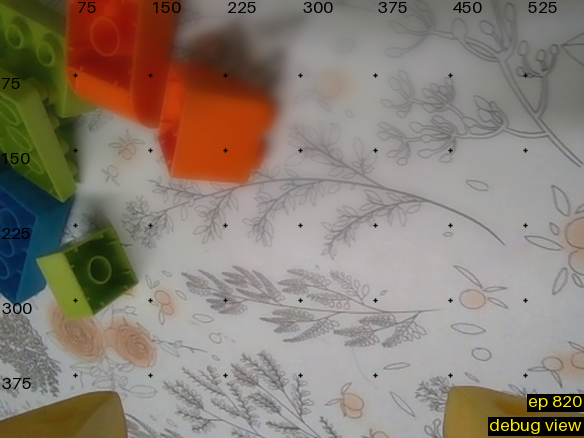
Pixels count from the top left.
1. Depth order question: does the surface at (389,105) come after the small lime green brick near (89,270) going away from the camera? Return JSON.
{"estimate": false}
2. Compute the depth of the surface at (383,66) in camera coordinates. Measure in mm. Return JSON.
{"estimate_mm": 155}
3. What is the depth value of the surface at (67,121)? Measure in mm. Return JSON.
{"estimate_mm": 214}
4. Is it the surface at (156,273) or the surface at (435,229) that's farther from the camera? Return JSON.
{"estimate": "surface at (156,273)"}
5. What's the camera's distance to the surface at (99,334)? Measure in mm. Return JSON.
{"estimate_mm": 262}
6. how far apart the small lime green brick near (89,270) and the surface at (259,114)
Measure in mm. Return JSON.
{"estimate_mm": 112}
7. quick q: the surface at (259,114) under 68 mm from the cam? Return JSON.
{"estimate": false}
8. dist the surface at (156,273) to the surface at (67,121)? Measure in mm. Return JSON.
{"estimate_mm": 80}
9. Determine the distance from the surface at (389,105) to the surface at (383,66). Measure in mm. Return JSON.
{"estimate_mm": 13}
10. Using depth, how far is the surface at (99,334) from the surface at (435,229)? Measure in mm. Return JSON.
{"estimate_mm": 191}
